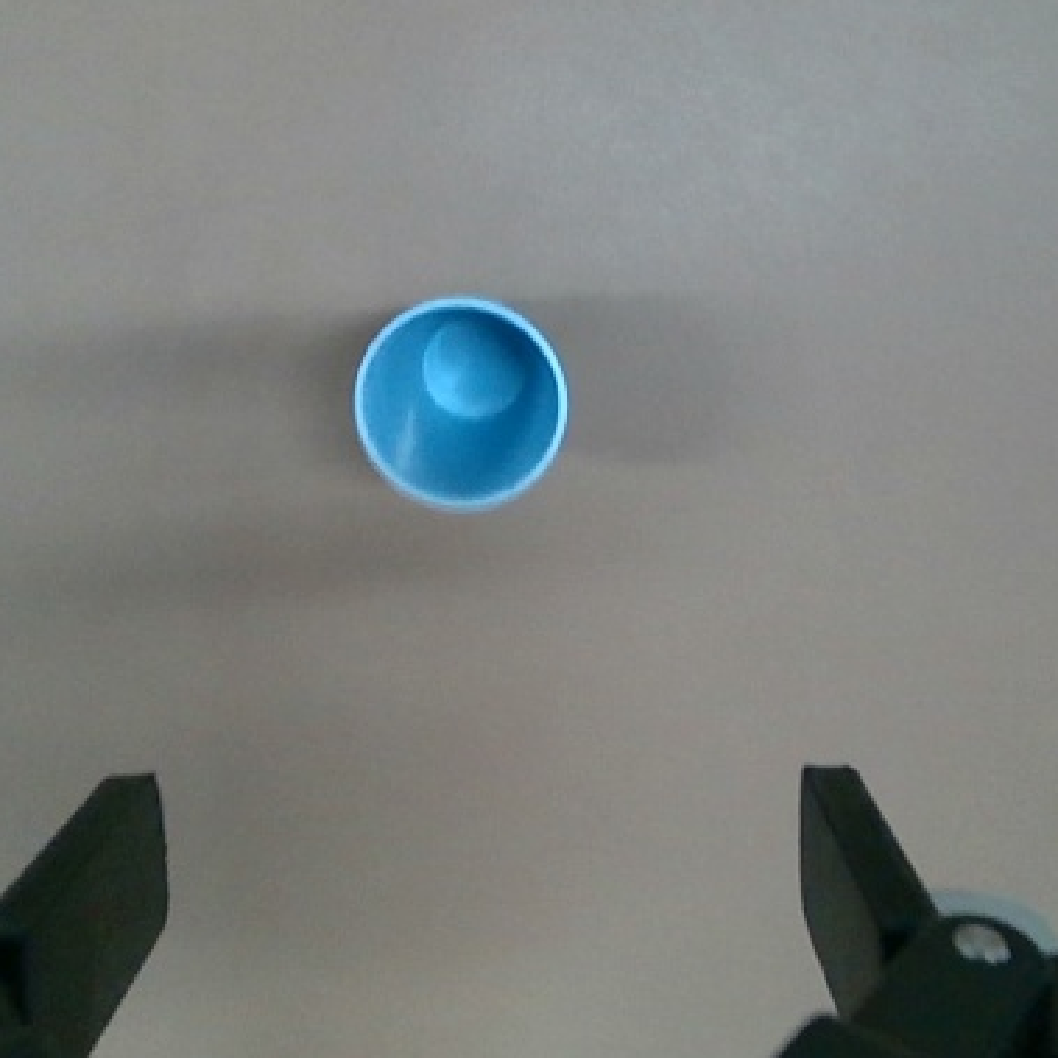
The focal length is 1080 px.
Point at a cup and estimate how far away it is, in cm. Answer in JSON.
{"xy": [464, 403], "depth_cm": 49.0}
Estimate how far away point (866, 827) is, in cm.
12.8
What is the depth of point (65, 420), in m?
0.493
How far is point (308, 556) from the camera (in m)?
0.504
